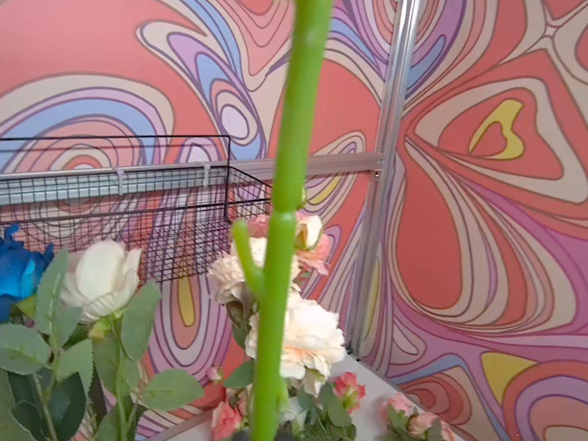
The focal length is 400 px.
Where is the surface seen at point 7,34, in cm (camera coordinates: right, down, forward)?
(-33.9, -20.5, 44.5)

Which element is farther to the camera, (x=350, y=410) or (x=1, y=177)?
(x=350, y=410)

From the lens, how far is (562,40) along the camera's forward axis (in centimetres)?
65.8

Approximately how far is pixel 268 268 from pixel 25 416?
0.251 meters

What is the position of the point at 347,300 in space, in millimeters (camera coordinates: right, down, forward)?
(127, 185, 1001)

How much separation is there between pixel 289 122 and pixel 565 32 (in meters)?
0.756

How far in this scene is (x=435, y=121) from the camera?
827mm

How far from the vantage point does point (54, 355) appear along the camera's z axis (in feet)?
0.815

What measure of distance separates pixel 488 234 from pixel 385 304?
291 mm

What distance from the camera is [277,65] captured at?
707 millimetres

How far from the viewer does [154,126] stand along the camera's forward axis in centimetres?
58.9

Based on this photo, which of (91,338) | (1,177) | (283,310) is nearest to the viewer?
(283,310)

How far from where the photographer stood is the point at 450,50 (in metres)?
0.788

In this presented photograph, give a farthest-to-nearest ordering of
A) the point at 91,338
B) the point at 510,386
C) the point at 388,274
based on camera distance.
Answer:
the point at 388,274
the point at 510,386
the point at 91,338

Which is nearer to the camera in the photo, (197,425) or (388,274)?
(197,425)

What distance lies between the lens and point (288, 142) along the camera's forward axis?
0.221ft

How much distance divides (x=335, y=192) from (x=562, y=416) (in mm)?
542

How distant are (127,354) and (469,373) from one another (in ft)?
2.432

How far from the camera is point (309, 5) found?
0.063 m

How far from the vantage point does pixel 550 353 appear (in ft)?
2.363

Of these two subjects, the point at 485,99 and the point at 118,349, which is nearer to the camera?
the point at 118,349

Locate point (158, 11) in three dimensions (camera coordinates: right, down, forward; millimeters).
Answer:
(-193, -275, 554)

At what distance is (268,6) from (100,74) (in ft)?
0.985
